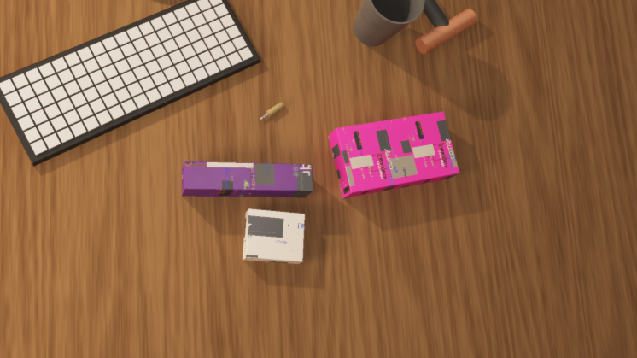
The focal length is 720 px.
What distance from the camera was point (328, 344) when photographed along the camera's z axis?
101.8 centimetres

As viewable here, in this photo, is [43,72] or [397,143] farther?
[397,143]

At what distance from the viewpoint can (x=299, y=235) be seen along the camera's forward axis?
1.011m

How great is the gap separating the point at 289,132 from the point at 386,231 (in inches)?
8.19

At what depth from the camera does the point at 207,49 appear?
1.053 meters

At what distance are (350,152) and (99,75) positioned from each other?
14.68 inches

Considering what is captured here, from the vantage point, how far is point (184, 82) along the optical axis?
1.029 m

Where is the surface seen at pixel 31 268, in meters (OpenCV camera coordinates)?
(-0.379, 0.118, 0.937)

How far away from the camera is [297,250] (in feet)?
3.297

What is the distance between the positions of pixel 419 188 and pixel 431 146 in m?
0.070

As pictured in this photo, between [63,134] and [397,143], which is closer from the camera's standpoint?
[63,134]

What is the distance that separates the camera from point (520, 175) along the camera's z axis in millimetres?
1159

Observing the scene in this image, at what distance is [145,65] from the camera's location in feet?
3.350

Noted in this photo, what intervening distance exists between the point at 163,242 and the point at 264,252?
140 mm

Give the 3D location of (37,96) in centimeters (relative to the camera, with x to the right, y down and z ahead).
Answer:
(-38.6, -11.4, 97.3)

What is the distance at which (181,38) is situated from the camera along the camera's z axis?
1043mm

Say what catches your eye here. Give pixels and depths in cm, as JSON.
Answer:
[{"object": "box", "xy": [273, 237], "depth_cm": 100.0}, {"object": "hammer", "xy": [435, 14], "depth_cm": 115.6}]
